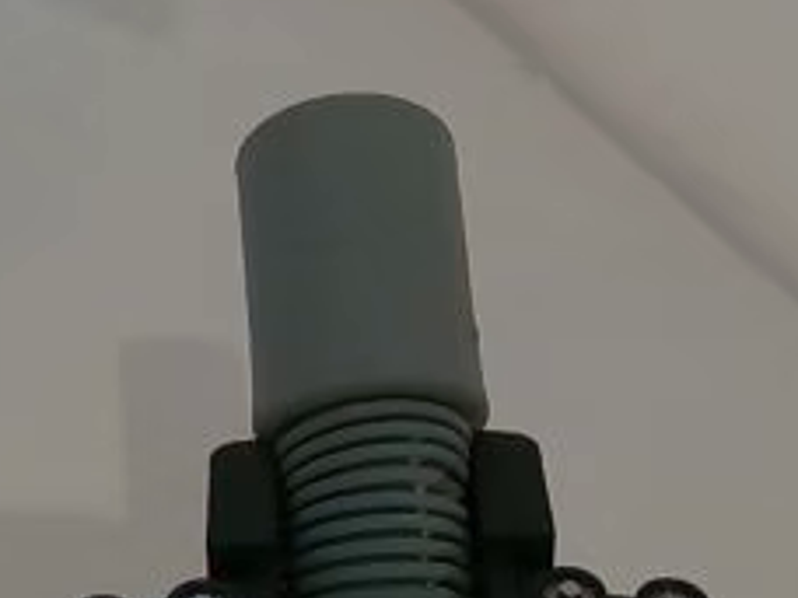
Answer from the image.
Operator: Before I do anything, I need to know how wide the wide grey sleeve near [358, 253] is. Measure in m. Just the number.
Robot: 0.03
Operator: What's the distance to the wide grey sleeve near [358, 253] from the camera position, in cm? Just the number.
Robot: 17
